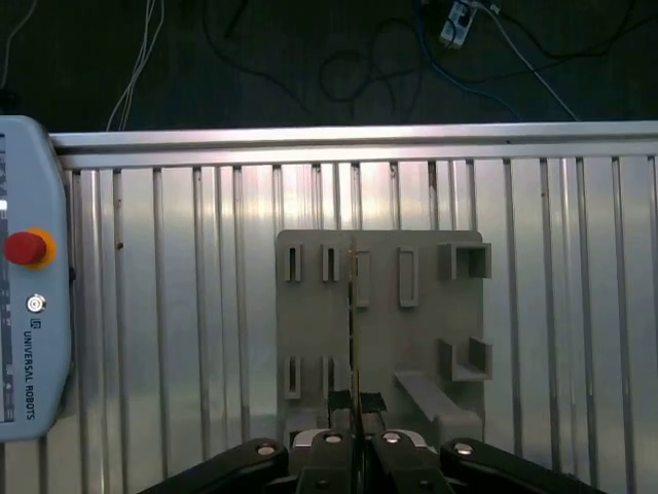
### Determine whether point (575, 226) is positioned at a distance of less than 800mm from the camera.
yes

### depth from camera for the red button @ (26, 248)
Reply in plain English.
The red button @ (26, 248) sits about 346mm away.

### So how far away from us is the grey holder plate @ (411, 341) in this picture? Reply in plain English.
Somewhere near 405mm.

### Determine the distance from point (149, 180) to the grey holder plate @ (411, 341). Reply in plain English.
I'd say 306mm.

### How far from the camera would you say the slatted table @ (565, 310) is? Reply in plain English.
About 421mm.

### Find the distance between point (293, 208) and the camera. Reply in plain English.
Estimated at 411mm.

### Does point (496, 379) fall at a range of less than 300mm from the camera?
no

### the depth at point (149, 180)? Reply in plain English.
I'd say 405mm.

